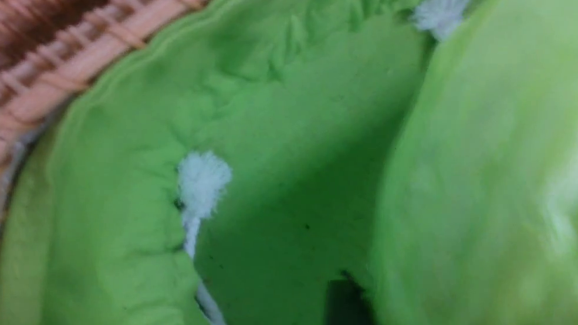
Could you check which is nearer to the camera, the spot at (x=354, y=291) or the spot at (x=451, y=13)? The spot at (x=354, y=291).
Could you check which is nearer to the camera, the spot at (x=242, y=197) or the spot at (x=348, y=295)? The spot at (x=348, y=295).
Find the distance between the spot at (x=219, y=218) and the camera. About 18.7cm.
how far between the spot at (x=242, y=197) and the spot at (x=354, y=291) About 9.0cm.
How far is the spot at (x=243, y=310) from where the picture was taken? About 18.2cm.
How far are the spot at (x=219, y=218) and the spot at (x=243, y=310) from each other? About 3.3cm.
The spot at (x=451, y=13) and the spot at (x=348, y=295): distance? About 14.4cm.
